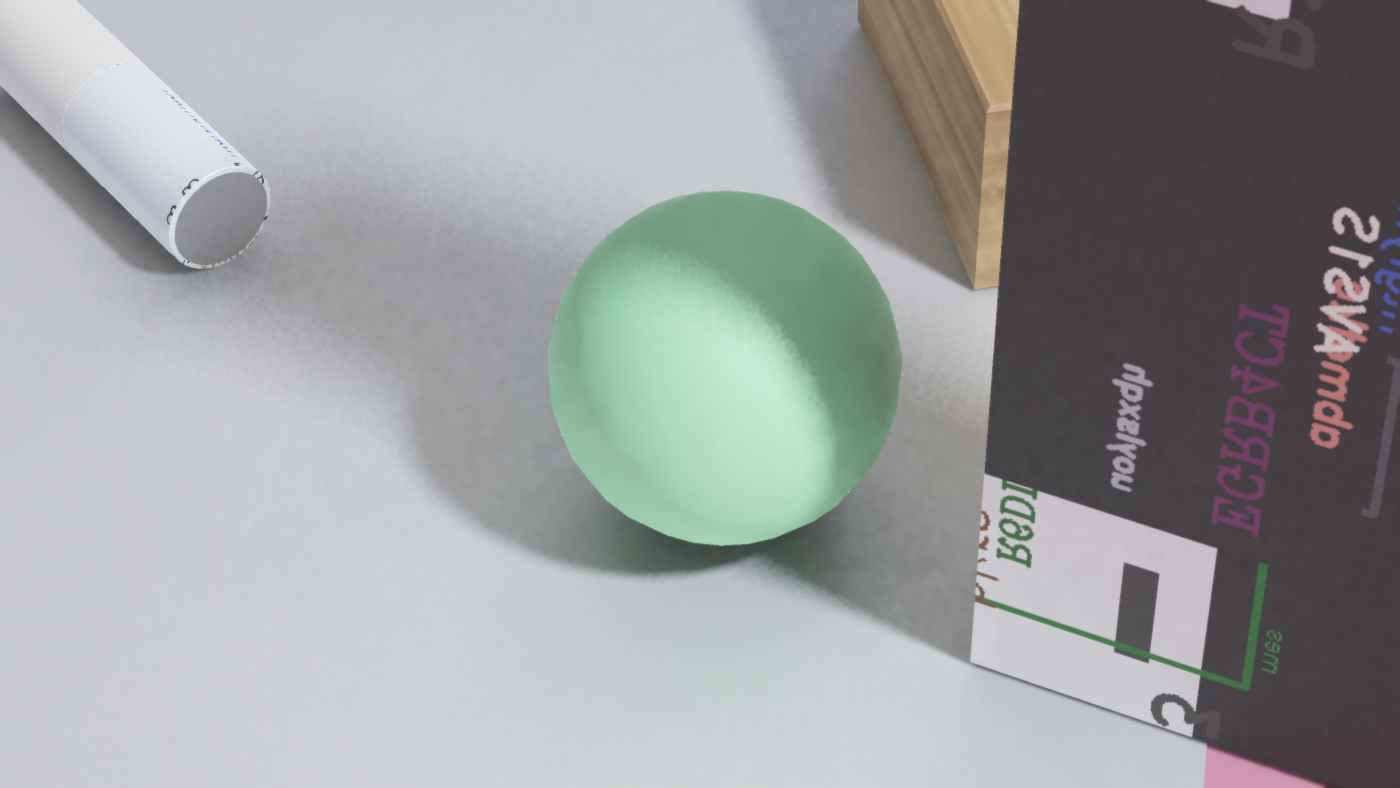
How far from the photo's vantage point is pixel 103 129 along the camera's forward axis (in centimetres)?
66.7

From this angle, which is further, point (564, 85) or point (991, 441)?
point (564, 85)

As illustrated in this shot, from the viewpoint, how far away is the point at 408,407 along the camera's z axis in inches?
25.19

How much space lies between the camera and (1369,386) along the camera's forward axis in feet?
1.716

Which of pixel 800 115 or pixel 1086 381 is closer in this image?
pixel 1086 381

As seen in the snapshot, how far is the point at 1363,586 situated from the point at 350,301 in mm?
198

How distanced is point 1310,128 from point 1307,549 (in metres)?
0.076

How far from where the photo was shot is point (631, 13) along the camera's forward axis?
0.722 metres

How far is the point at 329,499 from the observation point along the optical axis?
0.623m

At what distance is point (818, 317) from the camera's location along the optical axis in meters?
0.582

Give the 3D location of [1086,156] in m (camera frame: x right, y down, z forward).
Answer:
(0.053, -0.033, 0.520)

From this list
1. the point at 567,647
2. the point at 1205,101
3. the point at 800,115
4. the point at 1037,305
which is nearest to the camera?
the point at 1205,101

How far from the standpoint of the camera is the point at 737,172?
0.686m

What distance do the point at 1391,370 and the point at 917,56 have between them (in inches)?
6.93

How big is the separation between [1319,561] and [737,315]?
0.316 ft

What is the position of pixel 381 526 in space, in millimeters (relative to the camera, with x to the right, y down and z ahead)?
(-52, 22, 619)

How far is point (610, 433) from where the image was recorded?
0.585 meters
